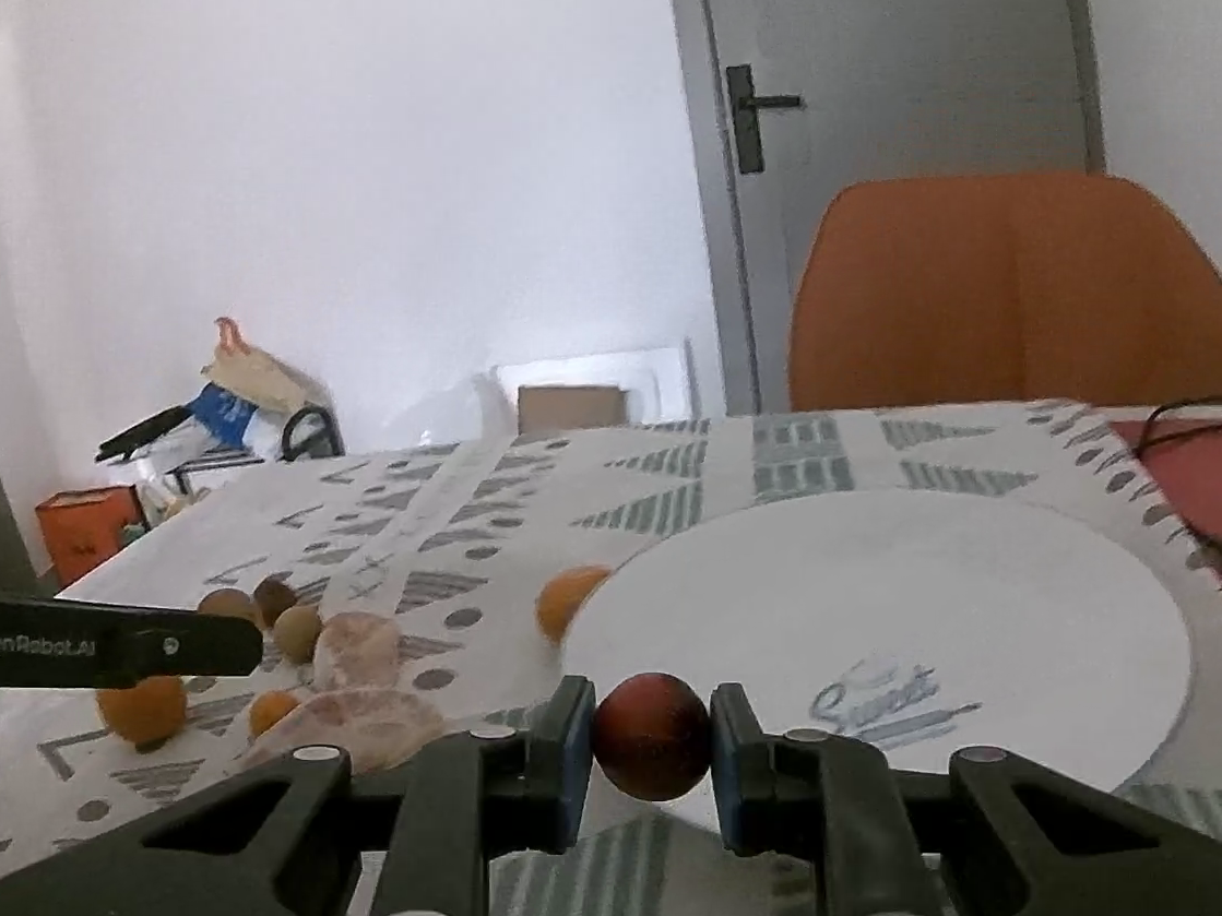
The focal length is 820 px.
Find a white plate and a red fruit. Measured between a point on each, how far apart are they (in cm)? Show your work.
White plate: pixel (922, 627), depth ~ 30.3 cm
Red fruit: pixel (649, 725), depth ~ 12.0 cm
Offset in the image plane ~ 10.4 cm
Depth offset = 30.3 - 12.0 = 18.3 cm
Distance = sqrt(offset in the image plane**2 + depth offset**2) = sqrt(10.4**2 + 18.3**2) = 21.0 cm
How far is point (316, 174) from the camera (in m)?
1.78
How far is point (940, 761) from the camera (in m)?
0.24
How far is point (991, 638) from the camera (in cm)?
28.5
